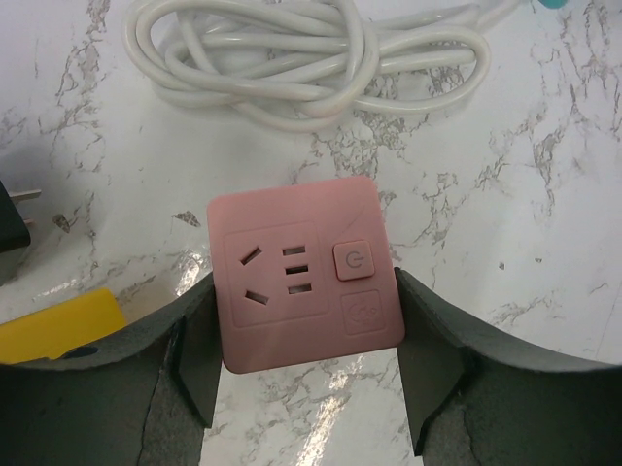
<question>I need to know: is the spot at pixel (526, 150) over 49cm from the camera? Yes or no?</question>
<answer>no</answer>
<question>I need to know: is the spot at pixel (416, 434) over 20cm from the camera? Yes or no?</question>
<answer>no</answer>
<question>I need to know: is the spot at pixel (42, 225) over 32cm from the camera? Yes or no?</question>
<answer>no</answer>
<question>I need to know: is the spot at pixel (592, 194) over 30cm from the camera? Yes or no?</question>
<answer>no</answer>
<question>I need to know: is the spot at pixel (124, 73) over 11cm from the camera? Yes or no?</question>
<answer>yes</answer>
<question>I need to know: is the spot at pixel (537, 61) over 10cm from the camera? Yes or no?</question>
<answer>yes</answer>
